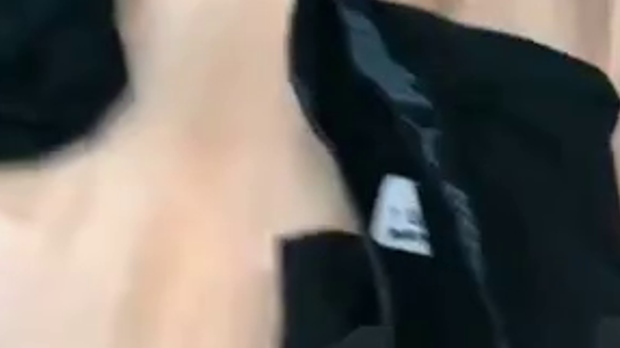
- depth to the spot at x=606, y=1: 42.9 centimetres
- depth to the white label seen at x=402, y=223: 33.0 centimetres
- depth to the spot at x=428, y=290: 31.5 centimetres
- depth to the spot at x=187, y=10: 46.8 centimetres
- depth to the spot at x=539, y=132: 37.1 centimetres
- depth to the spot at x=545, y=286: 33.1 centimetres
